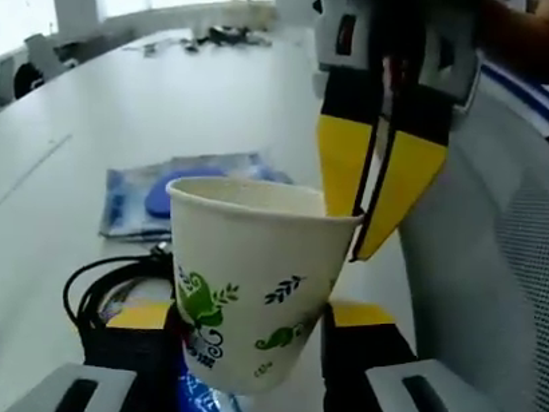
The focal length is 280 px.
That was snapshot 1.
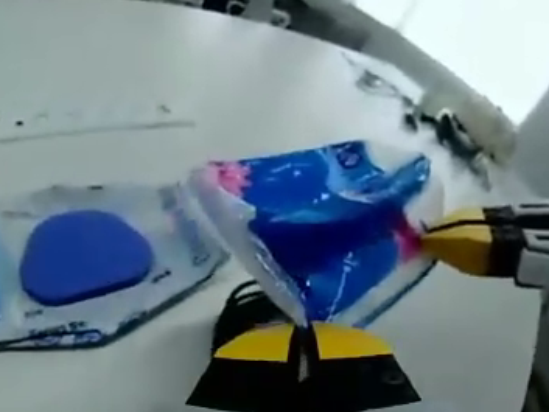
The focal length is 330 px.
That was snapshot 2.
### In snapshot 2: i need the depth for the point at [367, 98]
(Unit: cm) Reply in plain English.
Maybe 88.8 cm.

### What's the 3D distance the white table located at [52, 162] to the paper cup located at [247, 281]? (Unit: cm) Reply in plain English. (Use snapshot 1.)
Looks like 48.5 cm.

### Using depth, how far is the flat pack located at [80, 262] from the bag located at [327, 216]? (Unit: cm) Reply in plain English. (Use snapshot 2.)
Somewhere around 18.1 cm.

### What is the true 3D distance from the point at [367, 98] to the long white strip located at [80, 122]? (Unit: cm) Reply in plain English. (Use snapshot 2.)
approx 77.9 cm

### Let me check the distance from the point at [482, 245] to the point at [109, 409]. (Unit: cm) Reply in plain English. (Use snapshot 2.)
Estimated: 24.8 cm.

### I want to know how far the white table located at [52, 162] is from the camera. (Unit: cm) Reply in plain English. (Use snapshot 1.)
It's roughly 37.8 cm from the lens.

